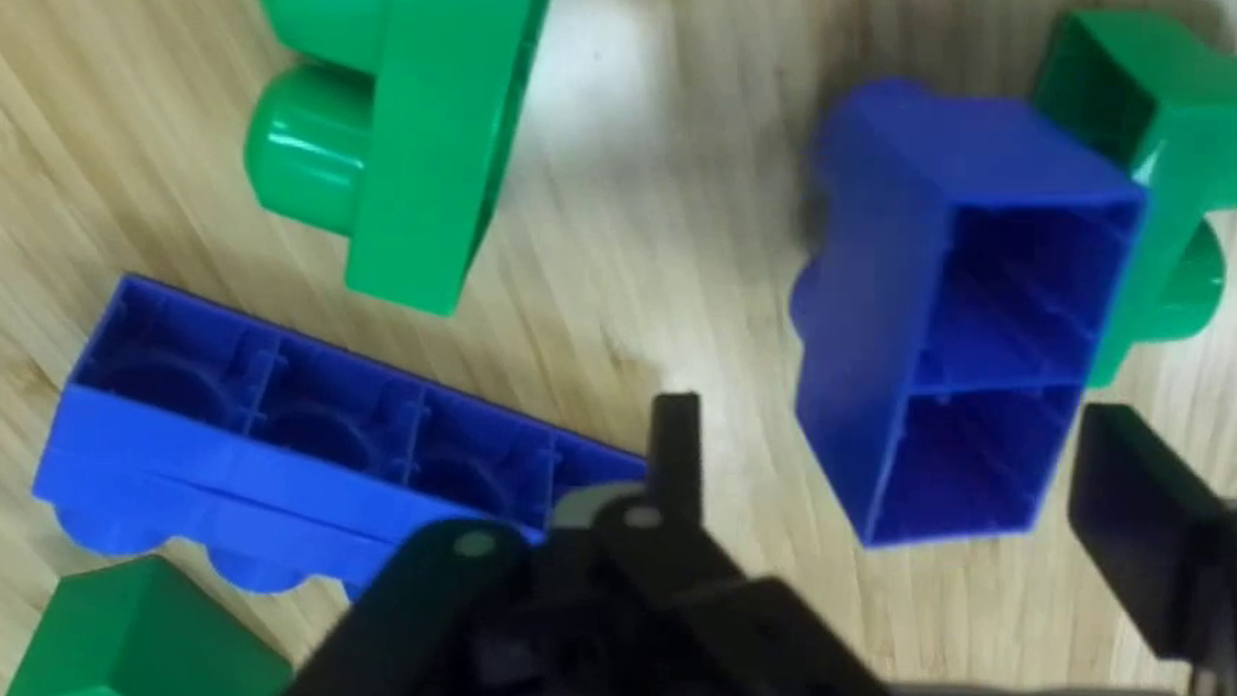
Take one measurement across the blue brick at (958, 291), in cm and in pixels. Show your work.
Actual size ≈ 7.3 cm
Opposite edges: (915, 543), (992, 99)
Apparent size = √((992 - 915)² + (543 - 99)²) = 451 px
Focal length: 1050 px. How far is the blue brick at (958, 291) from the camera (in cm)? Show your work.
Distance = focal length · actual size / apparent size = 1050 · 7.3 / 451 = 17.0 cm
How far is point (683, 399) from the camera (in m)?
0.159
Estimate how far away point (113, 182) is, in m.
0.197
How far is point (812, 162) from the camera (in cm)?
19.9
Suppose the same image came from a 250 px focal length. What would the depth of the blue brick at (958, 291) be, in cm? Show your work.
Distance = focal length · actual size / apparent size = 250 · 7.3 / 451 = 4.0 cm
